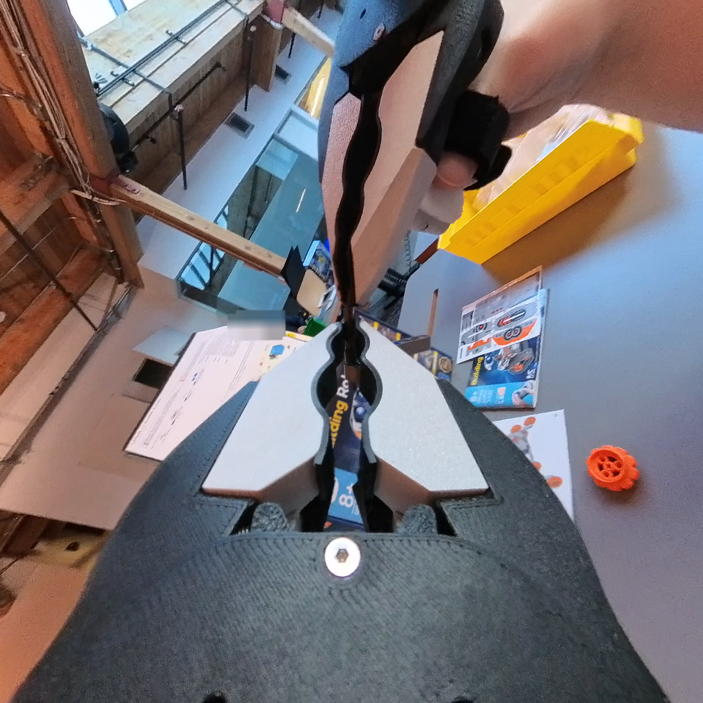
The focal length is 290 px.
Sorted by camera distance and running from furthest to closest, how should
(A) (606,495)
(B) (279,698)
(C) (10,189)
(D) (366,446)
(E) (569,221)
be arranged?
(C) (10,189) → (E) (569,221) → (A) (606,495) → (D) (366,446) → (B) (279,698)

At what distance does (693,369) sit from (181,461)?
1.289 ft

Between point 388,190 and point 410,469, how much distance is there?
0.104m

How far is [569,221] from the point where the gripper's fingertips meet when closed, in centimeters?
48.9

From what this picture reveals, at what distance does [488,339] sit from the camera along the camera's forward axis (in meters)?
0.508

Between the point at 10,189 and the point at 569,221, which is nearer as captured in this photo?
the point at 569,221

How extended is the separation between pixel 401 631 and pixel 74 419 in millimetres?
5025

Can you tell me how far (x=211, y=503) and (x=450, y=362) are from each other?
0.552m

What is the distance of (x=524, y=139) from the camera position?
1.592ft

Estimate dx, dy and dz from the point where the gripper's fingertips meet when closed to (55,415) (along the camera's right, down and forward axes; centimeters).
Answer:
(-358.9, 78.9, 342.3)

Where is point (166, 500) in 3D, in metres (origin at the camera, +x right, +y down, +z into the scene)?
(-0.039, 0.032, 0.063)

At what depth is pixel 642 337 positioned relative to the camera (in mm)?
306

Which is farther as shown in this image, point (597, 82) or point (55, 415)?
point (55, 415)

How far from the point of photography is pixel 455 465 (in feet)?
0.226

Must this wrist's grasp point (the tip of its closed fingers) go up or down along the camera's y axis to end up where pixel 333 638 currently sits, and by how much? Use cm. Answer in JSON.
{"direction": "down", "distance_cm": 5.5}

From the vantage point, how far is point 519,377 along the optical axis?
41.7 cm

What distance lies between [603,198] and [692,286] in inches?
7.99

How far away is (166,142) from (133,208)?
223.9cm

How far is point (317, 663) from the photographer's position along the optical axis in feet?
0.130

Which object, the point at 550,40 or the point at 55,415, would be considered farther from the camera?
the point at 55,415

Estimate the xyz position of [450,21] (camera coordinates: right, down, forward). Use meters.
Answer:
(0.035, -0.118, 0.105)

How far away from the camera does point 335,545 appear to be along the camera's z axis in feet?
0.171

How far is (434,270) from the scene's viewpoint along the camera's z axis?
0.812 metres

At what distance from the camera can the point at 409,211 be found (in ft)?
0.403

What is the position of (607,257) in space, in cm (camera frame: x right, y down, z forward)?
(32.7, -12.0, 37.7)

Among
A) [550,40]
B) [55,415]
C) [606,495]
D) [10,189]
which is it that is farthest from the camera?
[55,415]

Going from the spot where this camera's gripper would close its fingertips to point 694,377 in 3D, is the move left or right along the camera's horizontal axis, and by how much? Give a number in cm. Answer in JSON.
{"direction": "right", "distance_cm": 30.1}
